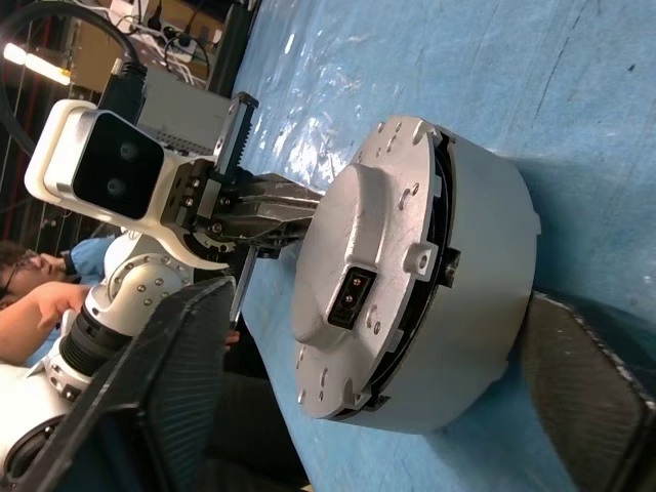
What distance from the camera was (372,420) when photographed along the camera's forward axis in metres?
0.097

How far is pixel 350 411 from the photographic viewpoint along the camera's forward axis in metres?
0.097

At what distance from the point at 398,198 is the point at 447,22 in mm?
120

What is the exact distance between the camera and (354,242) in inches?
3.76

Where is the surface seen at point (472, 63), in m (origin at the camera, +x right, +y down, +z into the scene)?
(0.056, -0.069, 0.150)

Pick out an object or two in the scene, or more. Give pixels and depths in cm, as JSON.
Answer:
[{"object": "motor housing", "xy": [482, 276], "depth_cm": 8.5}]

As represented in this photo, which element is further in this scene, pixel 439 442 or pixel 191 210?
pixel 191 210

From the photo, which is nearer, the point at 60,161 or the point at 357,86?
the point at 60,161

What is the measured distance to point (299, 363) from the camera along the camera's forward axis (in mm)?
124

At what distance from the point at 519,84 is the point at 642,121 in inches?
1.72

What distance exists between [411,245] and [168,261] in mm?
212

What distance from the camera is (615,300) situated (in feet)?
0.296

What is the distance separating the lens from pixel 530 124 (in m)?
0.120

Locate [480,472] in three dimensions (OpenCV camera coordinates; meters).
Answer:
(0.041, 0.059, 0.105)

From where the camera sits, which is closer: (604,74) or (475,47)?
(604,74)

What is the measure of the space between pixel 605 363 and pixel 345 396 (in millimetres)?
51

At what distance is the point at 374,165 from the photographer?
11.7 centimetres

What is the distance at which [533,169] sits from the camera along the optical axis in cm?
11.5
